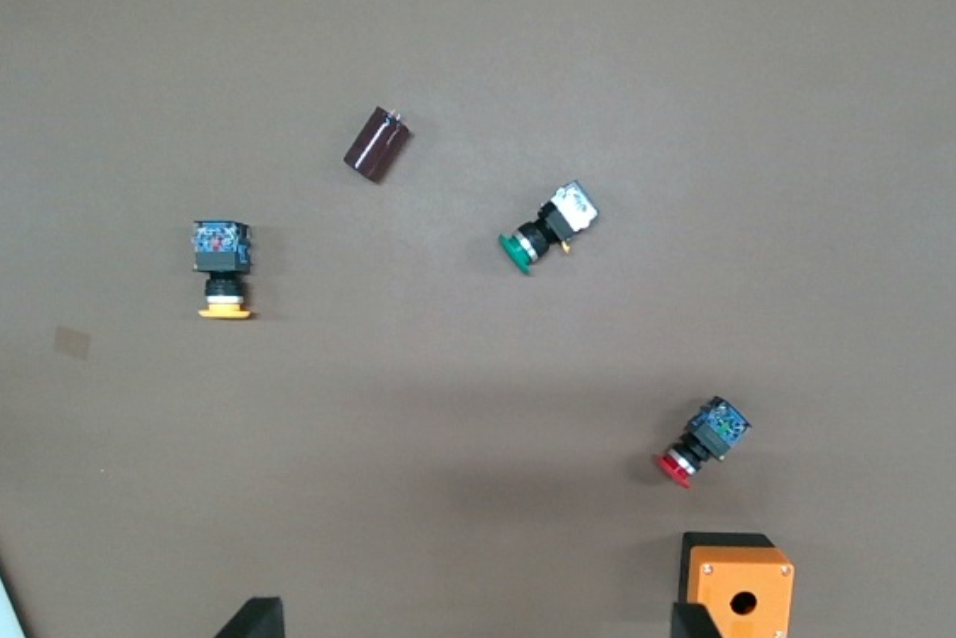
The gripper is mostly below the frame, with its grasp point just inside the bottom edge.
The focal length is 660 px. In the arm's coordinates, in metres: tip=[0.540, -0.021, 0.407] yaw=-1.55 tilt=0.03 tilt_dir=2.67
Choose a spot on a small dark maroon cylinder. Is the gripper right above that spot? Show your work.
Small dark maroon cylinder: pixel (383, 135)
Going straight down, the gripper lands at: (515, 379)
Error right in the picture ~ -0.099 m
Error up in the picture ~ 0.198 m
Picture right, in the arm's axes = (cos(yaw), sin(yaw)) = (cos(-1.55), sin(-1.55)) = (0.021, -1.000)
Picture up, in the arm's axes = (-sin(yaw), cos(yaw)) = (1.000, 0.021)
Move = error right * picture right + error up * picture up = -0.099 * (0.021, -1.000) + 0.198 * (1.000, 0.021) = (0.196, 0.103) m
New position = tip + move = (0.540, -0.021) + (0.196, 0.103) = (0.736, 0.082) m
Length of the move = sqrt(0.196**2 + 0.103**2) = 0.221 m
Lined up (within 0.02 m)? 0.221 >= 0.02, so no
